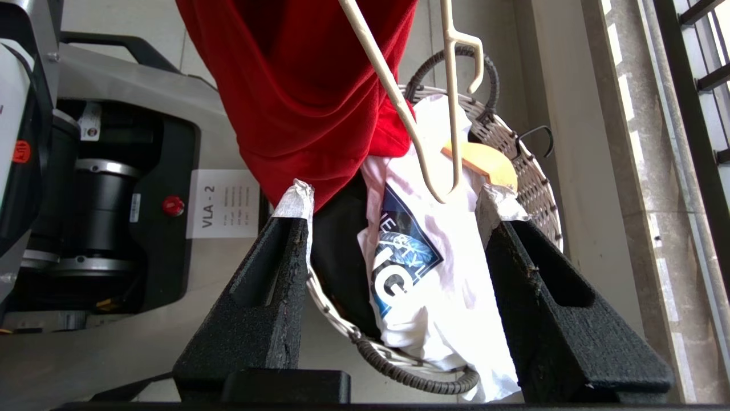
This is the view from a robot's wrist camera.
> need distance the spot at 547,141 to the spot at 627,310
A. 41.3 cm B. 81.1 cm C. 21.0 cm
A
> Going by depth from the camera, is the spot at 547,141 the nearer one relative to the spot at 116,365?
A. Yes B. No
B
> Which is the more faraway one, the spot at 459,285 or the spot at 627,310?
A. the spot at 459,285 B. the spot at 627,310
B
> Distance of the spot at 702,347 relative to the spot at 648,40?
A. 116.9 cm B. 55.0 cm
B
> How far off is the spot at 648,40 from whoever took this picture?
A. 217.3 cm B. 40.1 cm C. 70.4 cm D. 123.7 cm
C
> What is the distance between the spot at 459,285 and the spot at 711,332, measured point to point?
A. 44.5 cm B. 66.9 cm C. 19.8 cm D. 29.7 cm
A
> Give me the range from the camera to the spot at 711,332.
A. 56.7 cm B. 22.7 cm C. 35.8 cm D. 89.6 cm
A
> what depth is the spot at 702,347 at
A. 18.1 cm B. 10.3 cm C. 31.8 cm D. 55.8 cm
D
